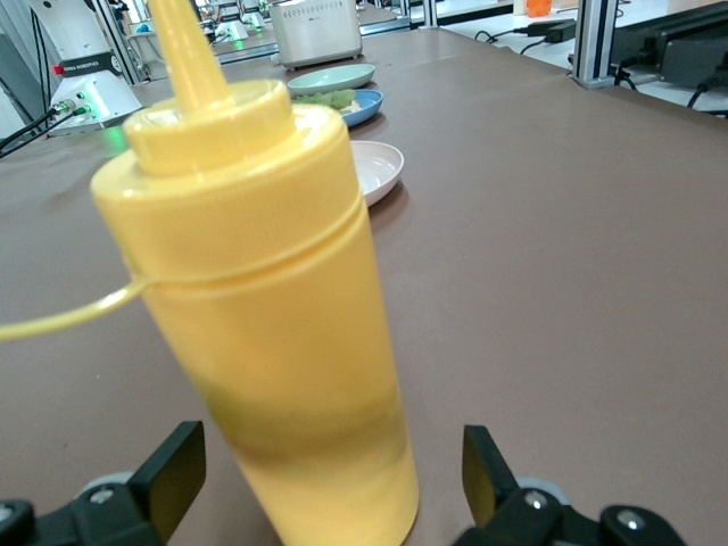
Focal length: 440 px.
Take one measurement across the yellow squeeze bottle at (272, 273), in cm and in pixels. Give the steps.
Actual span ≈ 5.5 cm
Opposite edges: (161, 330), (368, 225)
Span in pixels = √((368 − 161)² + (330 − 225)²) = 232 px
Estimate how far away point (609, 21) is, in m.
0.652
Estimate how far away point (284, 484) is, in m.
0.134
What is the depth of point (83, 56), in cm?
102.8
